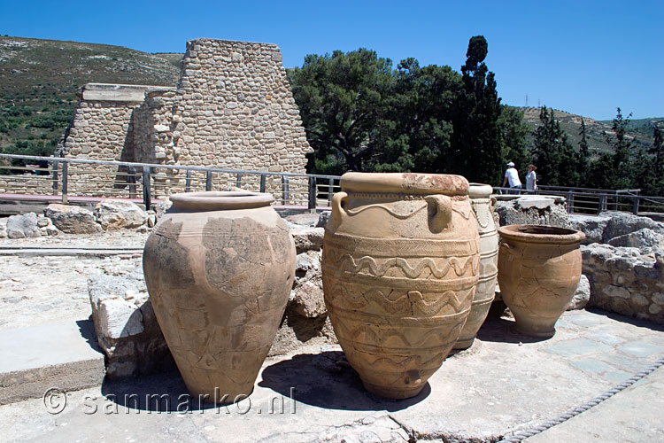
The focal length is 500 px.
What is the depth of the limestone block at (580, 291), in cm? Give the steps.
Edges: (584, 274), (569, 310)
True span ≈ 39.8 cm
Span in the image = √((584 - 569)² + (310 - 274)²) = 39 px
Distance = focal length × true span / span in the image = 500 × 39.8 / 39 = 510.3 cm
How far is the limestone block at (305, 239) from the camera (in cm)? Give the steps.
Edges: (290, 231), (324, 231)
True span ≈ 25.2 cm
Span in the image = 324 - 290 = 34 px
Distance = focal length × true span / span in the image = 500 × 25.2 / 34 = 370.6 cm
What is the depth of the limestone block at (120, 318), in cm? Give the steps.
Edges: (97, 318), (143, 318)
True span ≈ 26.7 cm
Span in the image = 143 - 97 = 46 px
Distance = focal length × true span / span in the image = 500 × 26.7 / 46 = 290.2 cm
